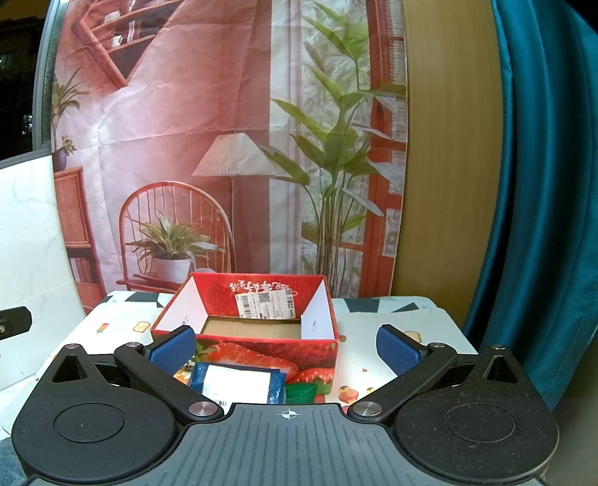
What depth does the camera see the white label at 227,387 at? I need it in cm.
The white label at 227,387 sits about 34 centimetres away.

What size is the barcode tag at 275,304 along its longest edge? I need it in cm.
Estimated 13 centimetres.

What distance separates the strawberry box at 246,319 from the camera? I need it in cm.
Roughly 67 centimetres.

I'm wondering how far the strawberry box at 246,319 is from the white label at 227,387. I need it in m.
Roughly 0.33 metres.

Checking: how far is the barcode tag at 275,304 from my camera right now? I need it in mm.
642 millimetres or so.

